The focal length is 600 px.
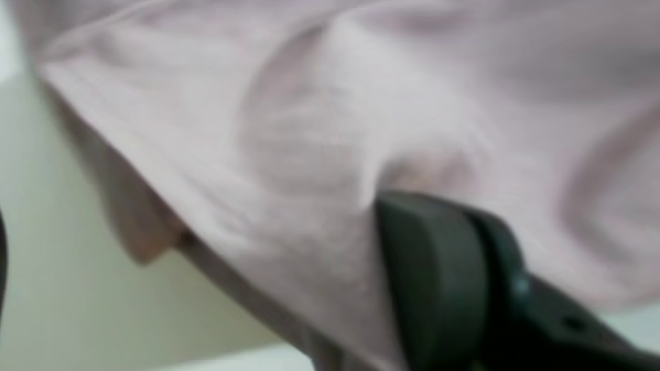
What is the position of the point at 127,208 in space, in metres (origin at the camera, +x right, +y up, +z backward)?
(-0.083, -0.009, -0.238)

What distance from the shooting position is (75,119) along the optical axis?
238 millimetres

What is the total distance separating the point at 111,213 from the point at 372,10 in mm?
127

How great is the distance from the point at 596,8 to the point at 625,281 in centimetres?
8.9

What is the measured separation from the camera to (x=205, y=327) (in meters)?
0.241

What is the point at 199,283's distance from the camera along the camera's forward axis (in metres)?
0.240

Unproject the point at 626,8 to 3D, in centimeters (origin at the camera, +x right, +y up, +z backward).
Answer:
(9.3, 5.6, -22.9)

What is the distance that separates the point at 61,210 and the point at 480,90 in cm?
16.5

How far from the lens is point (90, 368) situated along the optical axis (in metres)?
0.240

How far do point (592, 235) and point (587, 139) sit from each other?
2.9 cm

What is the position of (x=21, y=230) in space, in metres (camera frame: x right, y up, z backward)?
(-0.132, -0.018, -0.238)

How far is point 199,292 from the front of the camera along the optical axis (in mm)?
240

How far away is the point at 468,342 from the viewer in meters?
0.080

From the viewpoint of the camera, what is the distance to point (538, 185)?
20.4cm

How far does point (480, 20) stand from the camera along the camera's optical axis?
0.225 m

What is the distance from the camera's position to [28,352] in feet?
0.784
